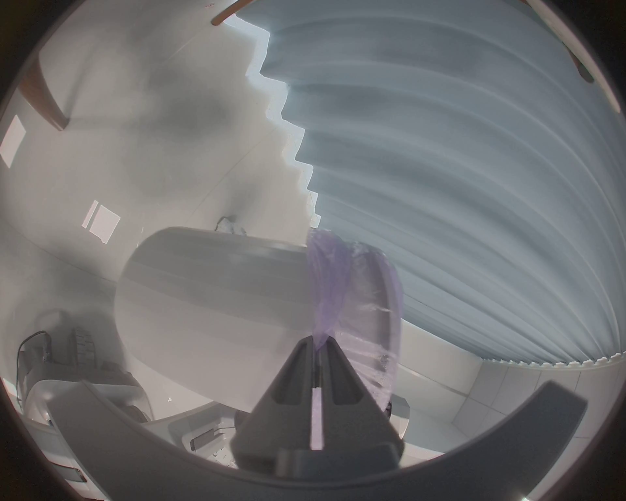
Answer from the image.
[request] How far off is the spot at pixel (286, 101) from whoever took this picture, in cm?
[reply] 44.3 cm
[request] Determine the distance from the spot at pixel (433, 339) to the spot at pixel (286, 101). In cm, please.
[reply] 283.6 cm
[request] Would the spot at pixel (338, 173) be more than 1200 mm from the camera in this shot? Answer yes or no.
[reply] no
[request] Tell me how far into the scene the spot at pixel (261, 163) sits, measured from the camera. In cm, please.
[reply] 57.0 cm
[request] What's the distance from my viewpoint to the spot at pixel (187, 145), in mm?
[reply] 329 mm
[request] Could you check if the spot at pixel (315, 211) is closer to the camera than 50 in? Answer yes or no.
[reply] yes
